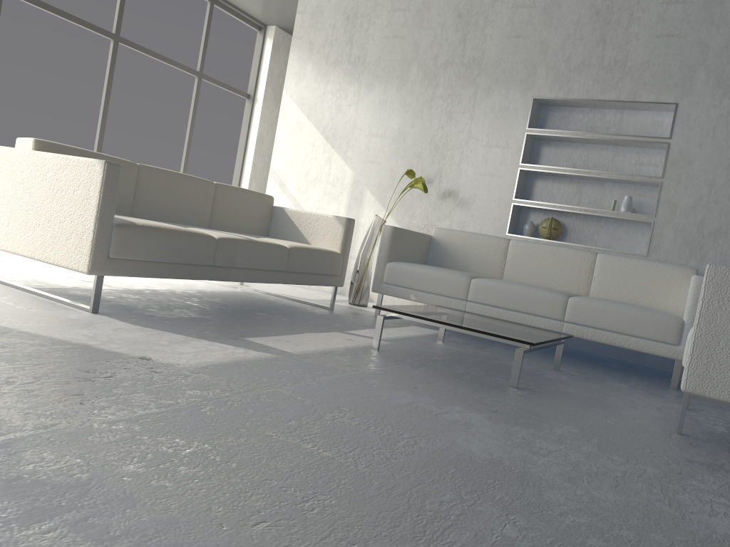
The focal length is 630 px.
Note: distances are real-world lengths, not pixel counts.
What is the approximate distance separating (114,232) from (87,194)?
6.8 inches

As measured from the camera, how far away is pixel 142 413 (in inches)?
55.3

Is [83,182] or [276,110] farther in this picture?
[276,110]

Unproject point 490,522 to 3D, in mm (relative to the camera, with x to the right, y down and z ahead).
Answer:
(228, 454, 1151)

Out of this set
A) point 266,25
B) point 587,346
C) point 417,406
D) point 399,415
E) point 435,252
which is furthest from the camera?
point 266,25

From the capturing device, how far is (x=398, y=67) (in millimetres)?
4977

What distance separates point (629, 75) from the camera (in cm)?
414

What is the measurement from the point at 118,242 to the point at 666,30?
3.59m

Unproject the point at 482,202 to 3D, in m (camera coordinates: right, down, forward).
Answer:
(0.86, -0.52, 4.59)

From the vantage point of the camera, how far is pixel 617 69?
4.18 m

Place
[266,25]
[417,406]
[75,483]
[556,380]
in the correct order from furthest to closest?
[266,25] > [556,380] > [417,406] > [75,483]

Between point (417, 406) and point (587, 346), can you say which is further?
point (587, 346)

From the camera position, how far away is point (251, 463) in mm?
1228

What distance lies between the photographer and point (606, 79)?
13.8 feet

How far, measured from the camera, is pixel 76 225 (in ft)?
8.01

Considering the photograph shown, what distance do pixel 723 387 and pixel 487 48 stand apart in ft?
10.8

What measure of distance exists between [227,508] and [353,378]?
1.13m

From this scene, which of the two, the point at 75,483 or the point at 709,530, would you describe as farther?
the point at 709,530

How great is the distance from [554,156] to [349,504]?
3.93 meters

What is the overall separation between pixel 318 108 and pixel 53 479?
183 inches

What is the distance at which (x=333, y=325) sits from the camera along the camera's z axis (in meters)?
3.33

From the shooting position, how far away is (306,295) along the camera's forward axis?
457 cm

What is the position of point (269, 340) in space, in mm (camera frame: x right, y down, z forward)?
(-387, 272, 2551)
